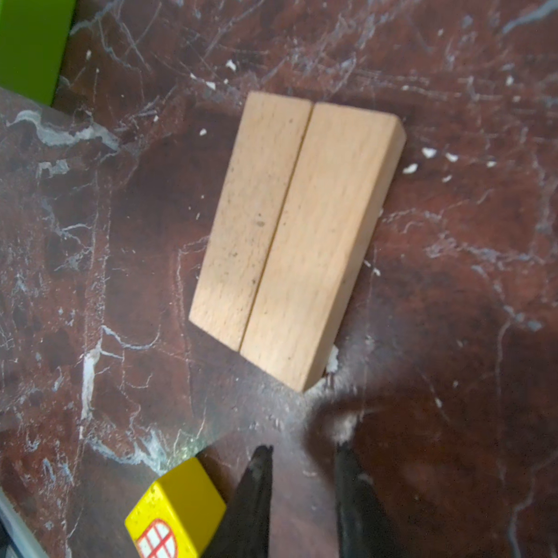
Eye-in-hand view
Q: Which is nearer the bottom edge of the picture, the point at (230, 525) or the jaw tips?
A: the point at (230, 525)
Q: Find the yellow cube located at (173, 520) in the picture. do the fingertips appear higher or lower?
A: higher
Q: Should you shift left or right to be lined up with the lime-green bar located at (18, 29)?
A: left
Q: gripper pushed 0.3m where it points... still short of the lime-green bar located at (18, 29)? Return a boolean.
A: false
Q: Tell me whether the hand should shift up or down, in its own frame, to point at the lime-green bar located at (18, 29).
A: up
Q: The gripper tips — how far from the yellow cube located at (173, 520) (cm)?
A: about 5.3cm
